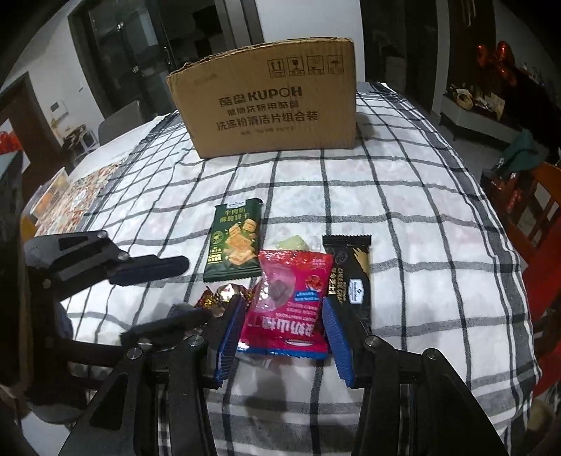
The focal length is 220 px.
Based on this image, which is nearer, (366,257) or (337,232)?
(366,257)

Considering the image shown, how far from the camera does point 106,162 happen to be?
492mm

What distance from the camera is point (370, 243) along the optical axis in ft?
0.554

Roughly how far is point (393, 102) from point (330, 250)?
43.8 cm

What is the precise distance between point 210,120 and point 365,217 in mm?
231

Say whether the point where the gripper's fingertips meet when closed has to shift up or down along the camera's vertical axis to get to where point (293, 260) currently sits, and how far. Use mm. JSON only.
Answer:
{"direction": "up", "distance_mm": 23}

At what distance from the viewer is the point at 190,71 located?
0.182 meters

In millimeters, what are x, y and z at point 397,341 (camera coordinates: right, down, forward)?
(81, 71, 127)

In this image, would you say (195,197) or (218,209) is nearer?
(218,209)

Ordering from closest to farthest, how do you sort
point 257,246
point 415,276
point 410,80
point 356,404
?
1. point 356,404
2. point 415,276
3. point 257,246
4. point 410,80

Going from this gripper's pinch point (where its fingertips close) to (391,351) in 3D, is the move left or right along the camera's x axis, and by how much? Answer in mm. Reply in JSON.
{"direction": "right", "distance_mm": 40}

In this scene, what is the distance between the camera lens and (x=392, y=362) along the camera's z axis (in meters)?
0.062

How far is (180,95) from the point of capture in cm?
21.1

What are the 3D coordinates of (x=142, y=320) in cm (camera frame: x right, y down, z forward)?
(-13.5, 7.6, 16.5)

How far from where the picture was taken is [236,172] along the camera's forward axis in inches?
10.62

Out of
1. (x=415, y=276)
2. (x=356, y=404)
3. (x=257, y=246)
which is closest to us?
(x=356, y=404)

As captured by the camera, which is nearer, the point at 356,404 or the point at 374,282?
the point at 356,404

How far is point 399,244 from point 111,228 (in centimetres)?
38.6

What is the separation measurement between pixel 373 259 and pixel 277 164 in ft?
0.566

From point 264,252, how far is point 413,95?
3.420 m

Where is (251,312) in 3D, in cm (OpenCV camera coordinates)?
(-2.2, 4.8, 13.9)

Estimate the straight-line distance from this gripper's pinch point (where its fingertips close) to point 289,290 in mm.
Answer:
16

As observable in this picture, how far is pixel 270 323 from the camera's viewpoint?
13.1cm

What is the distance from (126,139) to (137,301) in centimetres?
75.9

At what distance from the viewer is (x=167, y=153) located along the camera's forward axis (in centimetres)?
36.8

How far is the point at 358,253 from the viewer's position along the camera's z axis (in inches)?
6.41

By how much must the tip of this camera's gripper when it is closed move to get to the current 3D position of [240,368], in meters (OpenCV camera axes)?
(-0.033, 0.055, 0.006)
